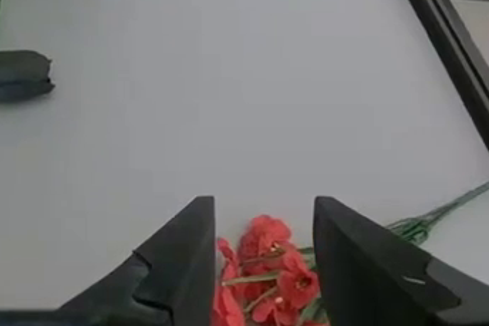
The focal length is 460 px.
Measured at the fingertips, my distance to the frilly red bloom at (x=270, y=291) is 6.7in.
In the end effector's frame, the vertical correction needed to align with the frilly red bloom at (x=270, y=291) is 4.8in down.
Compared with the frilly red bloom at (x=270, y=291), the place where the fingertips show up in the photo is higher.
